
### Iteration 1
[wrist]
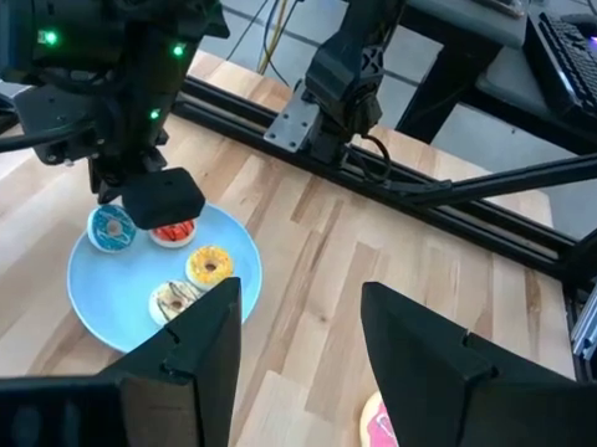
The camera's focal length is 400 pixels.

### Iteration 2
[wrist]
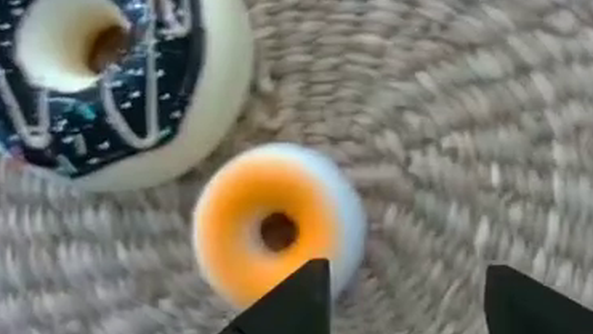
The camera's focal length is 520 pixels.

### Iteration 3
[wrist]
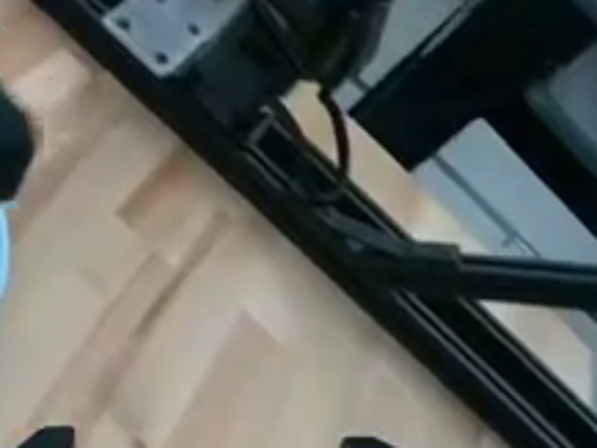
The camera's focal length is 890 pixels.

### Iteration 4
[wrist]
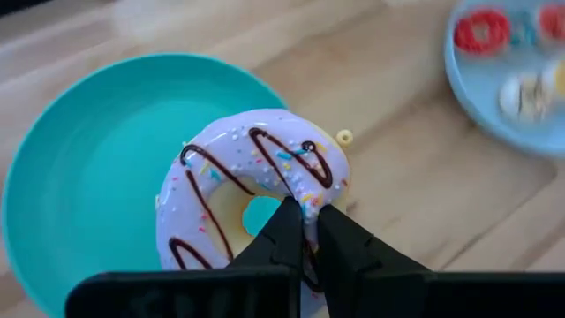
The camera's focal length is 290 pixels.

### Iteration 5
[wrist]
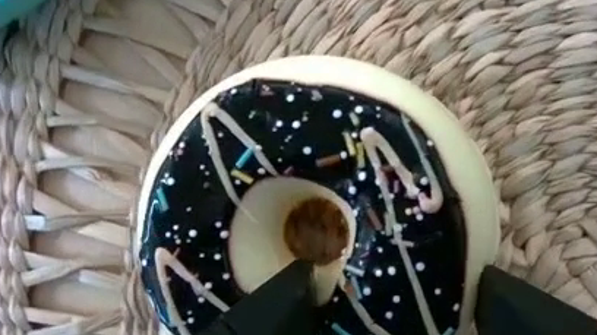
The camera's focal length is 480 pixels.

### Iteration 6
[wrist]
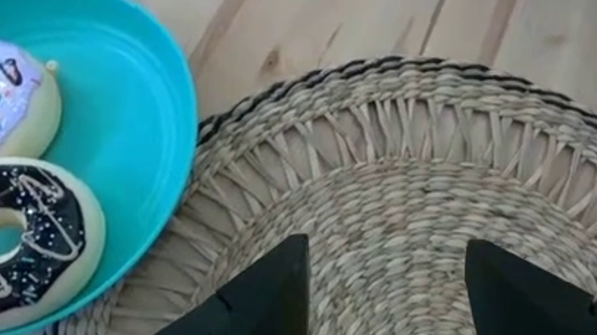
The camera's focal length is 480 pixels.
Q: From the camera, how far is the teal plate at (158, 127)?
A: Around 0.282 m.
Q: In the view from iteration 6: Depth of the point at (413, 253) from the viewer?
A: Around 0.251 m.
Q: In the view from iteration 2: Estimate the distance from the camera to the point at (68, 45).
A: Around 0.160 m.
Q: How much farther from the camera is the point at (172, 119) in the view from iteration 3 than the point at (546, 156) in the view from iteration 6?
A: 0.281 m.
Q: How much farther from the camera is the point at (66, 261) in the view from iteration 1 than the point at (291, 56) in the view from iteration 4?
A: 0.127 m.
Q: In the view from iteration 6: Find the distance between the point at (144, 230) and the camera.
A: Around 0.261 m.
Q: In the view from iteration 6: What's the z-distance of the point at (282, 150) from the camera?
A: Around 0.275 m.
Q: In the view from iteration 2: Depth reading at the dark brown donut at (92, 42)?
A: Around 0.163 m.
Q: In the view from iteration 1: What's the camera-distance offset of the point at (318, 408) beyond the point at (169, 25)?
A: Around 0.115 m.
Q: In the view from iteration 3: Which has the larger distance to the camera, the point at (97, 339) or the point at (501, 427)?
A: The point at (501, 427).
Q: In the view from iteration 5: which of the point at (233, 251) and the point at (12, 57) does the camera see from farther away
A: The point at (12, 57).
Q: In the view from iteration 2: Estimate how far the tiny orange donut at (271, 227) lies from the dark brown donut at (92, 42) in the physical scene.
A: Around 0.076 m.
